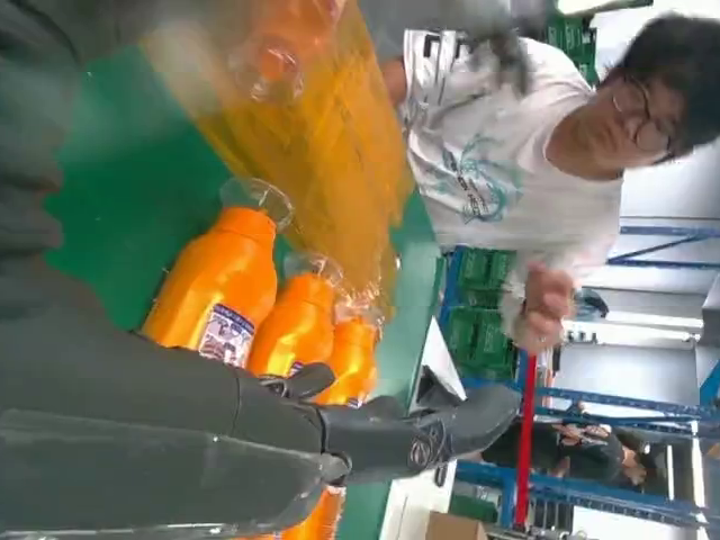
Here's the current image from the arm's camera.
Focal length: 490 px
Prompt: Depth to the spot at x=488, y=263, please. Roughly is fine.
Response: About 312 cm.

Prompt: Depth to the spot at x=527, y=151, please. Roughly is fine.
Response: About 88 cm.

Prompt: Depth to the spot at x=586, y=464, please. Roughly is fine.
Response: About 270 cm.

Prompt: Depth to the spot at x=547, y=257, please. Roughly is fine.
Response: About 100 cm.

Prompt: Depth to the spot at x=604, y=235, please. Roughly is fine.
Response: About 93 cm.

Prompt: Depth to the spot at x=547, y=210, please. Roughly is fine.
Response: About 93 cm.

